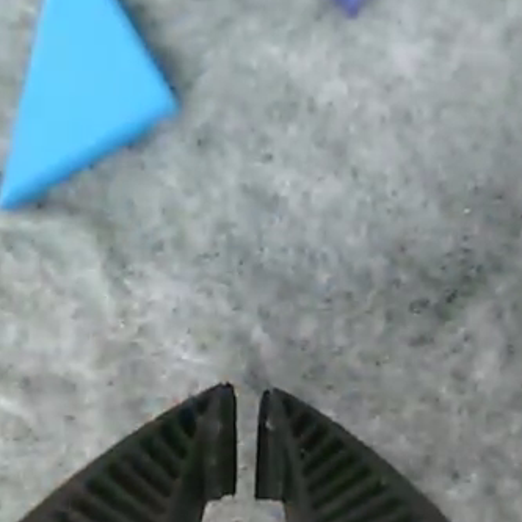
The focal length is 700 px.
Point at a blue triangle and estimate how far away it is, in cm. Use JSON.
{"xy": [79, 72], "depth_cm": 11.7}
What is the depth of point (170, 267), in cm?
13.1
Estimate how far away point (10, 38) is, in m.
0.124
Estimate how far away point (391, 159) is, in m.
0.131
